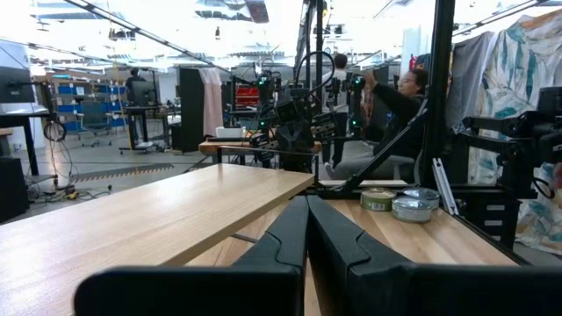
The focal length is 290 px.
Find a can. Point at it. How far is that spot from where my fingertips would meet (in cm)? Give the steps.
Where the fingertips would meet: pixel (309, 210), depth ≈ 11.0 cm
Can: pixel (378, 197), depth ≈ 69.6 cm
Forward = object depth - fingertip depth = 69.6 - 11.0 = 58.6 cm
Right of the fingertips ≈ 22.3 cm
Down from the fingertips ≈ 7.1 cm
Straight-line distance = sqrt(forward^2 + right^2 + down^2) = sqrt(58.6^2 + 22.3^2 + 7.1^2) = 63.1 cm
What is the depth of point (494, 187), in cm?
78.2
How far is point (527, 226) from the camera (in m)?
2.36
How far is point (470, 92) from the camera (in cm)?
322.2
